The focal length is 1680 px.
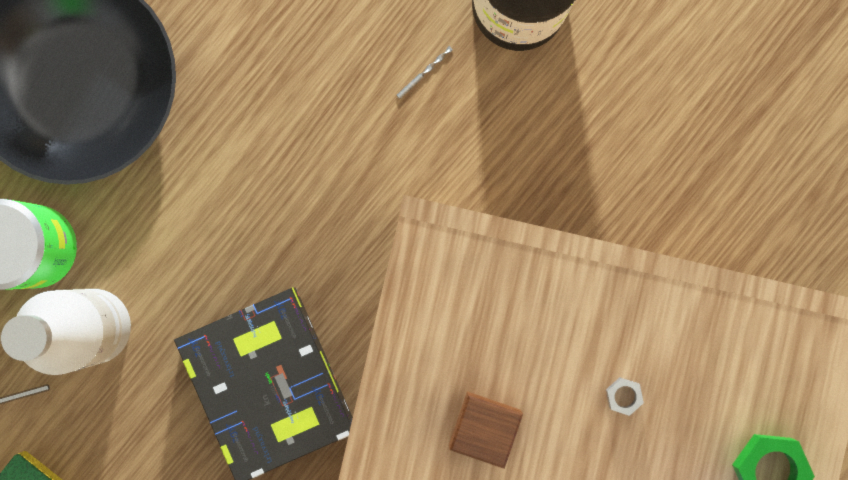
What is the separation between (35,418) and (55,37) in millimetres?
304

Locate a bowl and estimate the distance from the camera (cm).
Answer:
(81, 86), 133.3 cm

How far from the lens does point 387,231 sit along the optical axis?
1.33m

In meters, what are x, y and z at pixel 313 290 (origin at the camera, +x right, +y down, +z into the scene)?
(-0.088, 0.040, 1.334)

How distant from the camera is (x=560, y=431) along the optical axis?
98.6cm

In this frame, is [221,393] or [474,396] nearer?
[474,396]

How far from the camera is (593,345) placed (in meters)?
0.99

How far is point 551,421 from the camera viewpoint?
98.6cm

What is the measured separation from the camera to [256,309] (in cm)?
128.6

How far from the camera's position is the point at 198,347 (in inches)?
50.62

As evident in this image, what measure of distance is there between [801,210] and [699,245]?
0.09 m

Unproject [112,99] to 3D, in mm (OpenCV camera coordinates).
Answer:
(-248, -112, 1333)

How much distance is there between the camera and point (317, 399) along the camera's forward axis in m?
1.28

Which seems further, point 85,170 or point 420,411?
point 85,170

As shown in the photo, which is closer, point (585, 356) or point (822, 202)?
point (585, 356)

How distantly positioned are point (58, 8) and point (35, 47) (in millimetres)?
37

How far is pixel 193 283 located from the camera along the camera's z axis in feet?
4.38

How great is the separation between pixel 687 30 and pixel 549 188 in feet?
0.55
